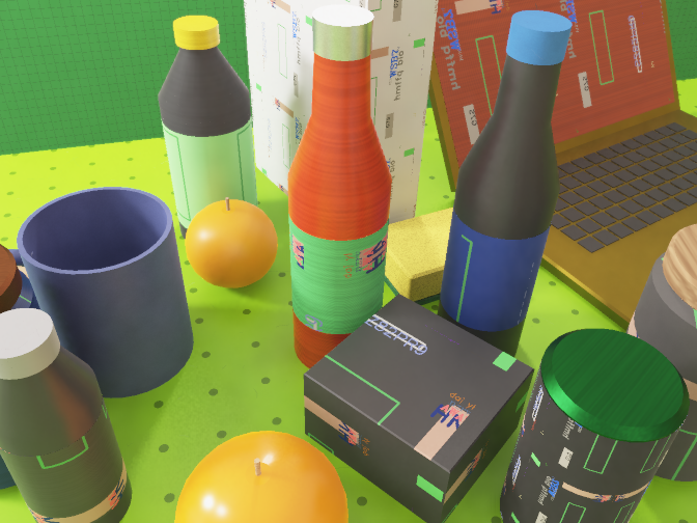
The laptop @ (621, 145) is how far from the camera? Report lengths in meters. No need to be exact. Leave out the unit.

0.68

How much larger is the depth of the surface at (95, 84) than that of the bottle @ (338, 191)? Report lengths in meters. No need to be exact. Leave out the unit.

0.52

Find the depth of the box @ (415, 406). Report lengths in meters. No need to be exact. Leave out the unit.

0.36

